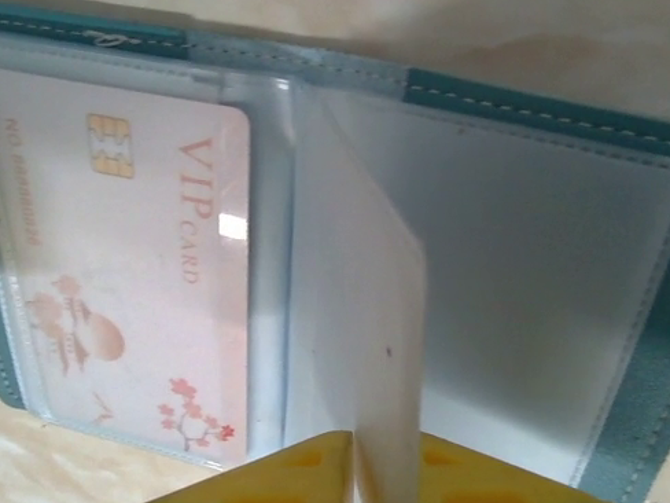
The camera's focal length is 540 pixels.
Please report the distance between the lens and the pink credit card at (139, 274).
From where the picture was taken, the pink credit card at (139, 274) is about 11.7 centimetres away.

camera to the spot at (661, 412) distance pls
Measured from the camera, the spot at (661, 412) is 10.4 centimetres away.

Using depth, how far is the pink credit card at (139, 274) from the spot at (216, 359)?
The actual distance between the pink credit card at (139, 274) and the spot at (216, 359) is close to 2.5 centimetres.

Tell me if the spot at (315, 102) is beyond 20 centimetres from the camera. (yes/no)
no

